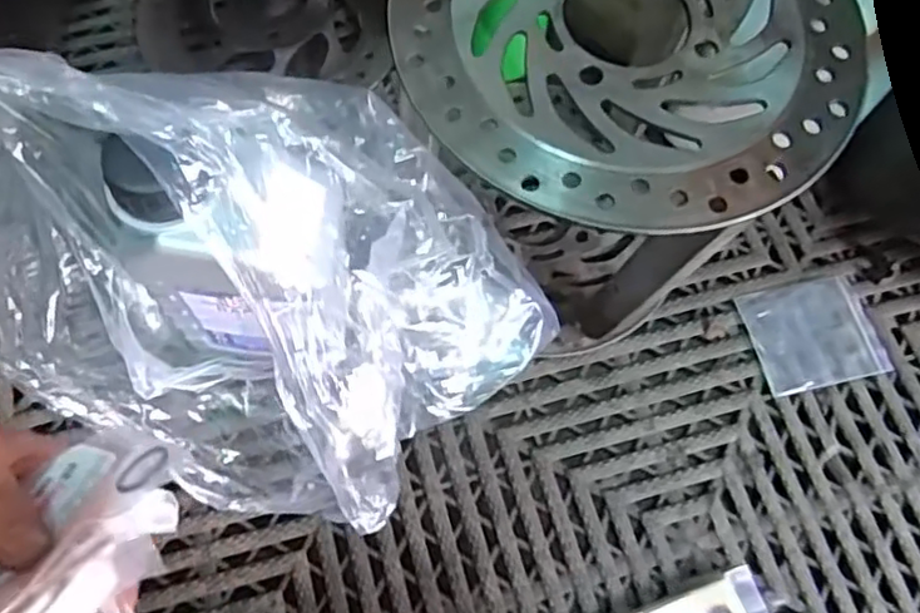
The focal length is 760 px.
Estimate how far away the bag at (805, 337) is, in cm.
52.0
